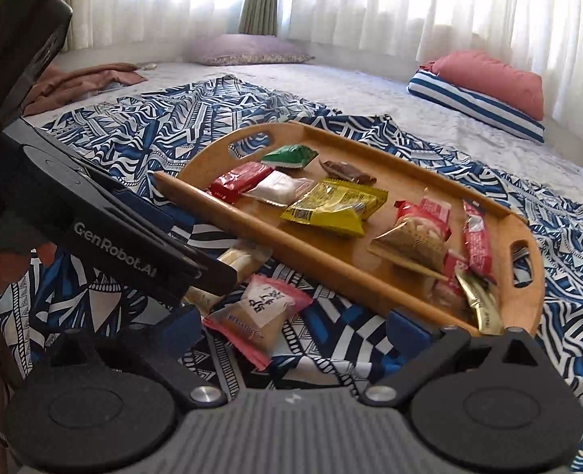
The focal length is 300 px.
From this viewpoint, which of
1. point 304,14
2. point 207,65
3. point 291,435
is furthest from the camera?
point 304,14

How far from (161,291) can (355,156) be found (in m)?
0.360

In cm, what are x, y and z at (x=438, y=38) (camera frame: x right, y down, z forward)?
(76.6, -103.9, 117.6)

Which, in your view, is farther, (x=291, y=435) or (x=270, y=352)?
(x=270, y=352)

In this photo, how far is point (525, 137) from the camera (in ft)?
3.000

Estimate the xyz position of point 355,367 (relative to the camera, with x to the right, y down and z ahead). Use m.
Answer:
(0.035, 0.071, 0.151)

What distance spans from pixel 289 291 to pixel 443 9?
1.700 meters

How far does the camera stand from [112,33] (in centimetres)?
90.2

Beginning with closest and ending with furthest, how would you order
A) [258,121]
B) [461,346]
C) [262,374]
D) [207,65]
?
1. [461,346]
2. [262,374]
3. [258,121]
4. [207,65]

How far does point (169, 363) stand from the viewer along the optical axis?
0.218 ft

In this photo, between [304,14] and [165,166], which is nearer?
[165,166]

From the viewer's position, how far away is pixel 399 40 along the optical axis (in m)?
1.299

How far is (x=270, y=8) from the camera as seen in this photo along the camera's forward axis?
4.669ft

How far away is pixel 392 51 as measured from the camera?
1.353 metres

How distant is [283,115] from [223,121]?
0.112 m

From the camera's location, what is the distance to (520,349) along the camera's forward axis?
2.55 inches

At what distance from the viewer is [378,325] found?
18.9 centimetres

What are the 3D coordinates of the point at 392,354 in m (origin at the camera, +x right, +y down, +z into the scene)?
(0.065, 0.076, 0.176)

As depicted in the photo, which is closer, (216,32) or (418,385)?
(418,385)

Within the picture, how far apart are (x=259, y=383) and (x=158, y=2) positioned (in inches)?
63.40

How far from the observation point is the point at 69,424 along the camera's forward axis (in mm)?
38

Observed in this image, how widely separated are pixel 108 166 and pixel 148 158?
5.9 cm

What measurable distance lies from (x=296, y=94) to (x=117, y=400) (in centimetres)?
80.8
